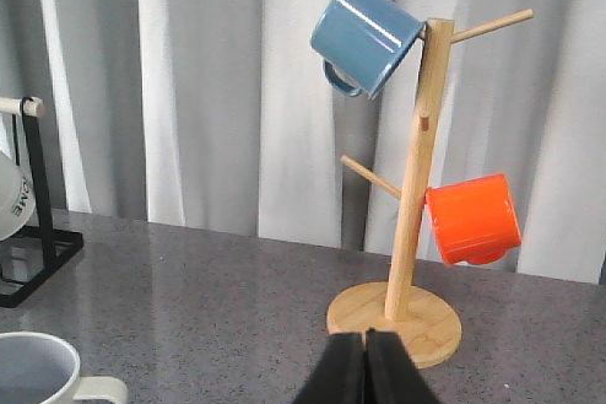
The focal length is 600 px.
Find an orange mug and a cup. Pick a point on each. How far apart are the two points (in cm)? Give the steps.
Orange mug: at (472, 214), depth ≈ 50.2 cm
Cup: at (363, 34), depth ≈ 45.0 cm
Difference in the image plane ≈ 16.0 cm
Depth difference = 50.2 - 45.0 = 5.2 cm
Distance = sqrt(difference in the image plane^2 + depth difference^2) = sqrt(16.0^2 + 5.2^2) = 16.8 cm
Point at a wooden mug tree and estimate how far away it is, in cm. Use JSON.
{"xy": [427, 323], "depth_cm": 58.1}
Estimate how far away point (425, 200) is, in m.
0.527
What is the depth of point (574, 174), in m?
0.646
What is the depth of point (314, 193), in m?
0.696
